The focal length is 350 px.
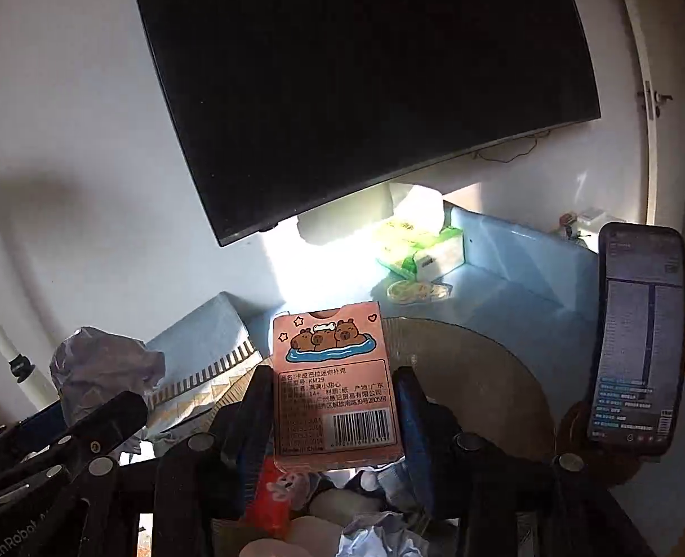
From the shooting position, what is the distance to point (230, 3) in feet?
0.929

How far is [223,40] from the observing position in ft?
0.979

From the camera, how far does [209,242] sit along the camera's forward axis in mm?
472

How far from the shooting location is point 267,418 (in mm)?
100

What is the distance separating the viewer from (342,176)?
416 millimetres

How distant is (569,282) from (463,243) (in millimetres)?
186

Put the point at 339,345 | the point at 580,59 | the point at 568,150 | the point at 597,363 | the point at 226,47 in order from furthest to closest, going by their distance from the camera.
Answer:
the point at 568,150 > the point at 580,59 > the point at 226,47 > the point at 597,363 > the point at 339,345

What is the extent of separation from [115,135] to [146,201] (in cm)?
10.5

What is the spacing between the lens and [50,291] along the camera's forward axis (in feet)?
1.233

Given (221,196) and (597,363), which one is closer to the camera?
(597,363)

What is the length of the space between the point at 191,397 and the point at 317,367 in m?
0.363

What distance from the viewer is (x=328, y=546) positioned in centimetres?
16.5

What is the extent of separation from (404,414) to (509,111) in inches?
23.38

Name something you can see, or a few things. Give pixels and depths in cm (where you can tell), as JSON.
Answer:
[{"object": "phone", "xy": [637, 344]}, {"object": "basket", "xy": [485, 383], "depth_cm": 25.0}, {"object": "pink card box", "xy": [336, 383], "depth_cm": 11.2}]

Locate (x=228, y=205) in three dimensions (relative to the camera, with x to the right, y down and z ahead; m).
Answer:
(-0.127, -0.082, 0.369)

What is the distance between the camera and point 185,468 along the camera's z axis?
64 mm

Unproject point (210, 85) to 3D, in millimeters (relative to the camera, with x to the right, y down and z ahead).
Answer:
(-139, -208, 313)

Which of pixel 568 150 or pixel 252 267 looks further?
pixel 568 150
